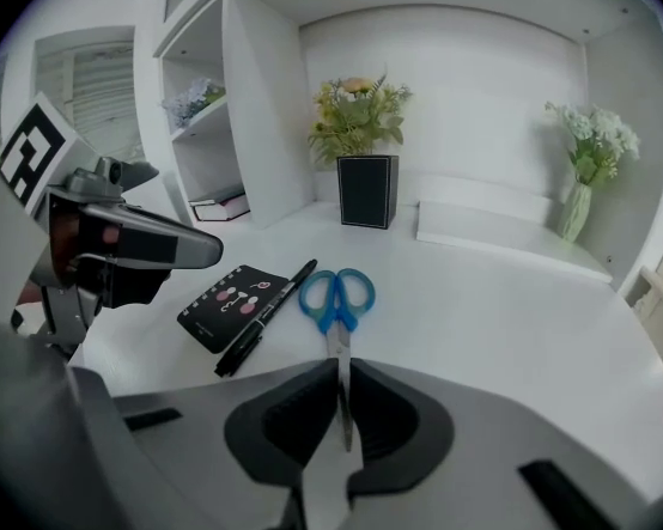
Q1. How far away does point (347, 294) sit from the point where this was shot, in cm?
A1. Roughly 17.3 cm

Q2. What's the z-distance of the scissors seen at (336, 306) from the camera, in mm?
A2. Roughly 161 mm

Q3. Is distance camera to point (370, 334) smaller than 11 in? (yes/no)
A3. Yes

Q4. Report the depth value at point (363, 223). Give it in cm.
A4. Roughly 31.0 cm

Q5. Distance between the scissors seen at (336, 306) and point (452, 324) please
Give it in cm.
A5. Roughly 10.3 cm

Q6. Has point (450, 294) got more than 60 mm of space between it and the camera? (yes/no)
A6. Yes

